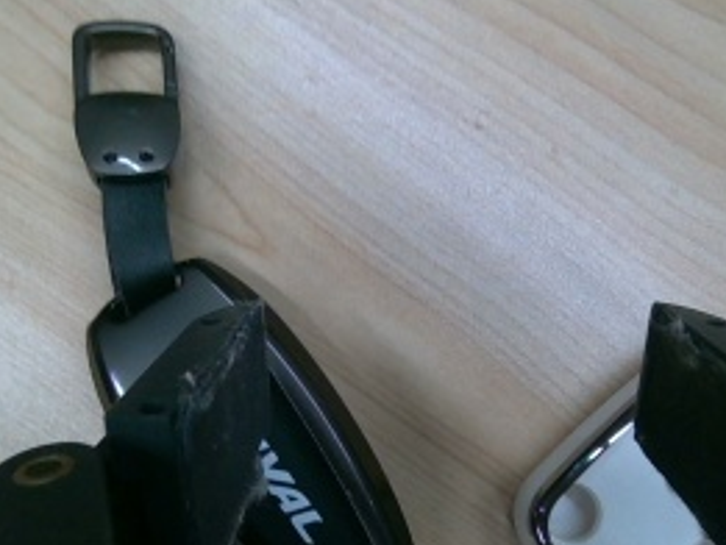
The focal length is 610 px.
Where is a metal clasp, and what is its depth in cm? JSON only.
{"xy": [126, 120], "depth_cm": 12.3}
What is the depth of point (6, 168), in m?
0.14
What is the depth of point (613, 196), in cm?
15.2
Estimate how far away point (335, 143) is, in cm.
14.4
